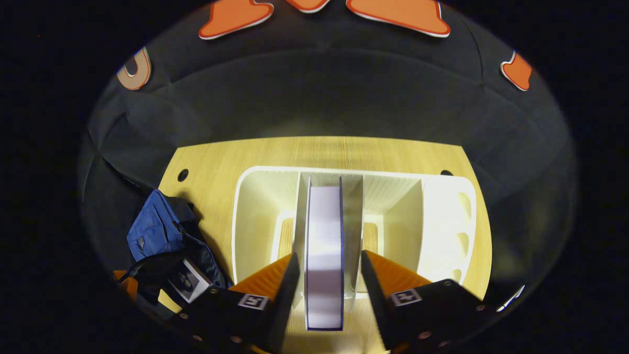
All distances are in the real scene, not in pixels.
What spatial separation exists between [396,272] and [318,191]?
0.315 feet

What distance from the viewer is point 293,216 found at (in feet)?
1.12

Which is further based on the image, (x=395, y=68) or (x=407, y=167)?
(x=407, y=167)

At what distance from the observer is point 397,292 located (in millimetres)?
62

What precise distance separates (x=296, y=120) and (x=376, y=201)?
0.931 feet

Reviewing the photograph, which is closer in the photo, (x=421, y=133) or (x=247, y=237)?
(x=247, y=237)

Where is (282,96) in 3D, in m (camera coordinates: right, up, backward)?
(-0.067, 0.186, -0.306)

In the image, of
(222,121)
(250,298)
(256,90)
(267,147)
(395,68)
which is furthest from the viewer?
(267,147)

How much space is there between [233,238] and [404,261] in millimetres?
250

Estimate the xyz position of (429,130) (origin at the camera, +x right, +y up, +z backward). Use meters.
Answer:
(0.318, 0.153, -0.376)

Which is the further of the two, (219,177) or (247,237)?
(219,177)

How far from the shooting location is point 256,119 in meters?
0.39

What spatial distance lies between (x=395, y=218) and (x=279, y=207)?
0.22 metres

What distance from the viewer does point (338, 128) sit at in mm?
423

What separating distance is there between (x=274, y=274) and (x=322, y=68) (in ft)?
1.04

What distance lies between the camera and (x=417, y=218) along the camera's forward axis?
19.2cm

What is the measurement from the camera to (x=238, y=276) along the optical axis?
0.19 meters

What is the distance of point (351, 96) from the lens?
0.30m

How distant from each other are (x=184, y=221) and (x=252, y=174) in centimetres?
27.4

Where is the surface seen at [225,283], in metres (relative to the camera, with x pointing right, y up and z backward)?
(-0.214, -0.277, -0.277)

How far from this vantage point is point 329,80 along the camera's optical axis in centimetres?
25.7

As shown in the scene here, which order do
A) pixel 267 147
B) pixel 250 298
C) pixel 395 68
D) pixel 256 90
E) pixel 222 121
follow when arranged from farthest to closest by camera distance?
pixel 267 147 > pixel 222 121 > pixel 256 90 > pixel 395 68 > pixel 250 298

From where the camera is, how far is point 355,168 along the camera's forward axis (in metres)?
0.41
